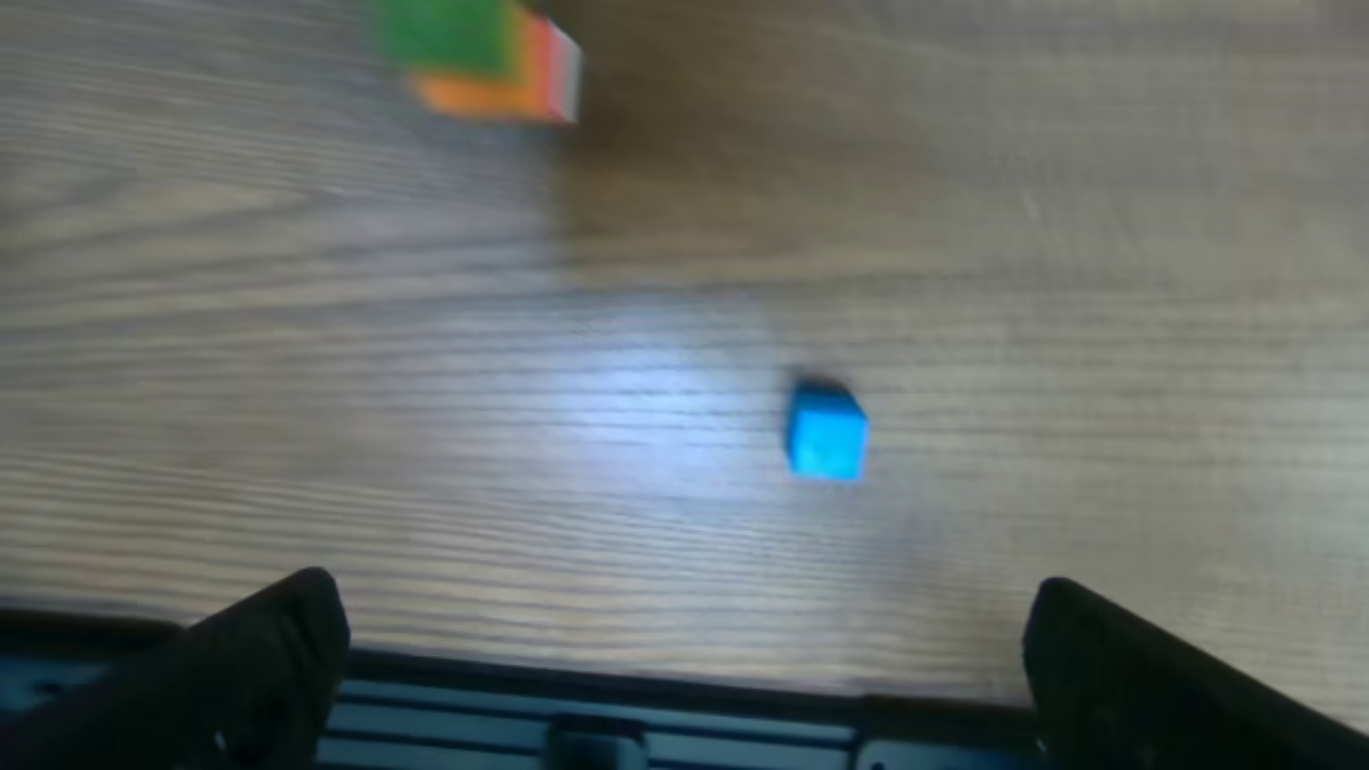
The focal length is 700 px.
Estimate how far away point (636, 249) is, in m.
0.268
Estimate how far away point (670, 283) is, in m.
0.272
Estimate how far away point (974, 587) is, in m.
0.310
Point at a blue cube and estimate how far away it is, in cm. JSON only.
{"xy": [828, 424], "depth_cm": 26.0}
